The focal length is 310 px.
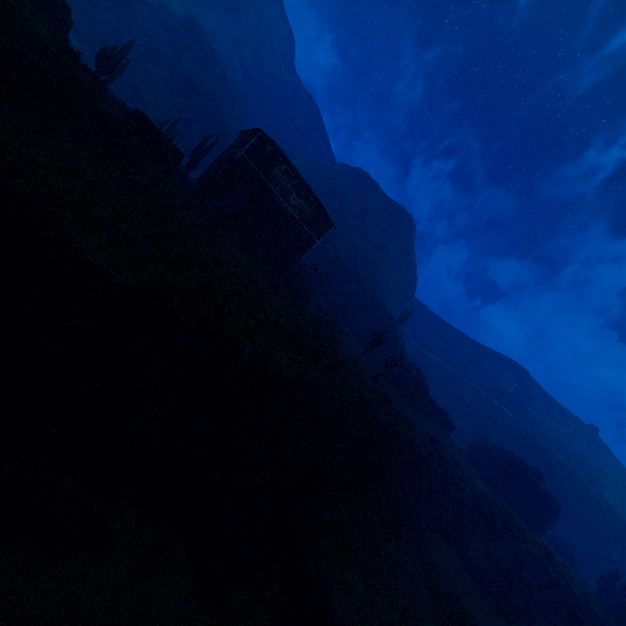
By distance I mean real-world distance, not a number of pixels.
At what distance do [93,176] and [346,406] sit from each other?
1647 cm

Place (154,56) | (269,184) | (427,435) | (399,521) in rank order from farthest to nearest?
(154,56)
(427,435)
(269,184)
(399,521)

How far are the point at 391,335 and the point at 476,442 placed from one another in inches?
740

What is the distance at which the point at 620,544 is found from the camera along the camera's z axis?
1834 inches

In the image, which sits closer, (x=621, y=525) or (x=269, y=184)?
(x=269, y=184)

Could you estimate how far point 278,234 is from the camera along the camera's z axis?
27734mm

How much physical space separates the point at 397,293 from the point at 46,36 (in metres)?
60.3

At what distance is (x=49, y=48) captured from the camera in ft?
43.6

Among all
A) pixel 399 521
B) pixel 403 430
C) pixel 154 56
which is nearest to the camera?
pixel 399 521

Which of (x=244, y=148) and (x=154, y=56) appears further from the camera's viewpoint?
(x=154, y=56)

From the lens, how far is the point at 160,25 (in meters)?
49.5

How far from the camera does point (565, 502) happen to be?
160 ft

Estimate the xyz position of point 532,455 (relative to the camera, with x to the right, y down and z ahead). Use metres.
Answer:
(37.69, 24.43, 53.72)

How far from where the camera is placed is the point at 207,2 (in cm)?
7288

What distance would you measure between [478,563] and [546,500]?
54.5 ft

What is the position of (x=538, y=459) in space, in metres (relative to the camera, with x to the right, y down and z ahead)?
(38.36, 24.88, 53.25)

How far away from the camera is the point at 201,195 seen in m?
22.4

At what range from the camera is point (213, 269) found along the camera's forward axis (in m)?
15.5

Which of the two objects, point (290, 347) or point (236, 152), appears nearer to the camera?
point (290, 347)

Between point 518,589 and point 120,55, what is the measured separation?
49.2 m

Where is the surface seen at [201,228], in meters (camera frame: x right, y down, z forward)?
(-6.43, -4.86, 17.97)

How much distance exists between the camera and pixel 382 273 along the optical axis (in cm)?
5797

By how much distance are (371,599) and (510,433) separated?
56760 mm
